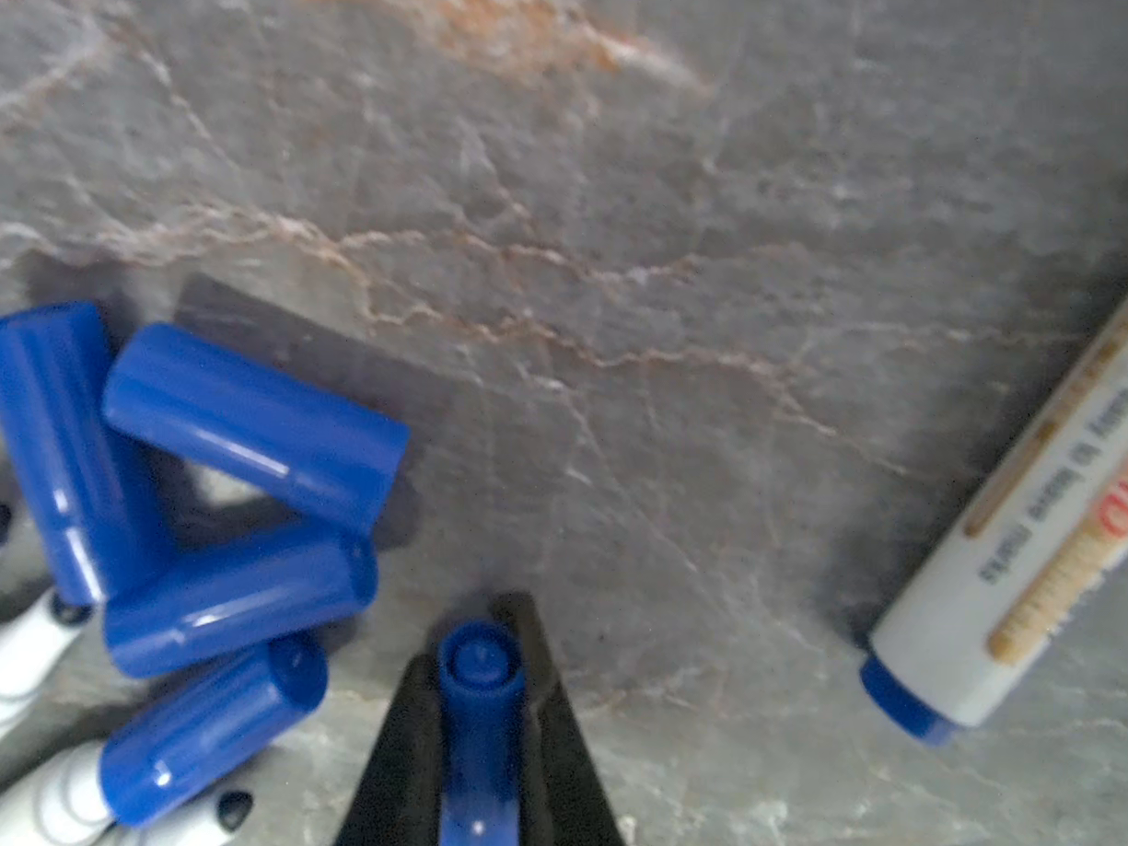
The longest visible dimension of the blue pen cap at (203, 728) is 36 millimetres.
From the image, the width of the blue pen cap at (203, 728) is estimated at 13 millimetres.
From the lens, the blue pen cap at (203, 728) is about 87 millimetres away.
